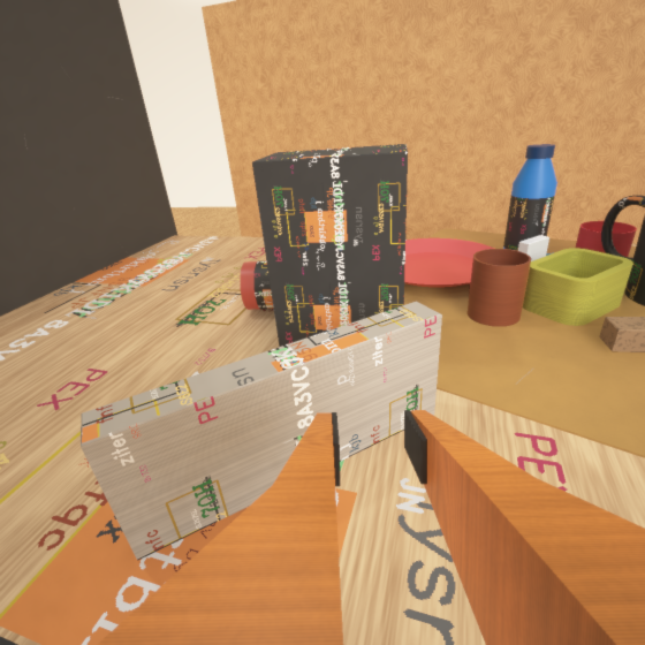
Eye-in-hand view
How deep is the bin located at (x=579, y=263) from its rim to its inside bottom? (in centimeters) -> About 4 cm.
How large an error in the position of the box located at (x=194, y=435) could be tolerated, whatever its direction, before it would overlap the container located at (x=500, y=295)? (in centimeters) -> About 13 cm.
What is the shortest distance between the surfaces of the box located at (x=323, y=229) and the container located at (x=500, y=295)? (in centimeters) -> About 7 cm.
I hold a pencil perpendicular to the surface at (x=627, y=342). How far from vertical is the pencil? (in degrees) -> About 90 degrees.
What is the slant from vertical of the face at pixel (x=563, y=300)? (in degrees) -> About 0 degrees.
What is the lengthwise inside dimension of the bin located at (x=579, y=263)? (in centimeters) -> About 7 cm.
